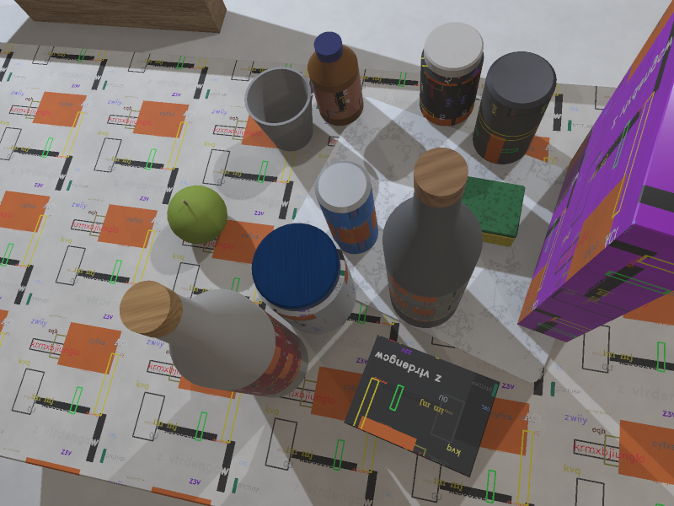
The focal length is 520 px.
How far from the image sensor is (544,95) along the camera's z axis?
49.5 centimetres

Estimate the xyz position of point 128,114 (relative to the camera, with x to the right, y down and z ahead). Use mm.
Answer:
(-282, -187, 703)

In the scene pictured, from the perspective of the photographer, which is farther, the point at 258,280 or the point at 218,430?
the point at 218,430

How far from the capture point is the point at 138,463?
0.562 m

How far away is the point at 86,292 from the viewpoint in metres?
0.632

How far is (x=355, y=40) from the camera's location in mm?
1540

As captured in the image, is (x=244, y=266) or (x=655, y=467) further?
(x=244, y=266)

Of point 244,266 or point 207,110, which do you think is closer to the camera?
point 244,266

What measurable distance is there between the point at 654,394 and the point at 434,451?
0.292 metres

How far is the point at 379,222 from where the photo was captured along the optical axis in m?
0.608

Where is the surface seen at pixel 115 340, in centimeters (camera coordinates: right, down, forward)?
(-25.9, 10.2, 60.8)

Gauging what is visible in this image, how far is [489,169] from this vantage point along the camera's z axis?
2.001 ft

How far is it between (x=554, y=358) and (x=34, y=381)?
583 mm

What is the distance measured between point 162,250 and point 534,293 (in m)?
0.428

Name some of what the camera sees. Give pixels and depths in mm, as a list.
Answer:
- bottle (431,242): 352 mm
- box (423,405): 373 mm
- jar (304,278): 461 mm
- can (512,105): 498 mm

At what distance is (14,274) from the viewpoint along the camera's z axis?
652 mm

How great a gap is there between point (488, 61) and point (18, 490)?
5.403 ft

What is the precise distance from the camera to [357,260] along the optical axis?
0.597 meters
